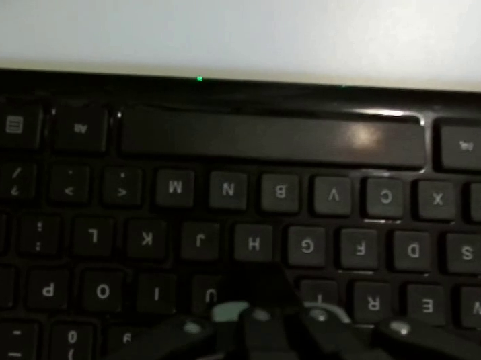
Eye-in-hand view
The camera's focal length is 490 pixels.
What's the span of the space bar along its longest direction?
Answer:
around 0.109 meters
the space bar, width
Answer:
Somewhere near 0.016 meters.
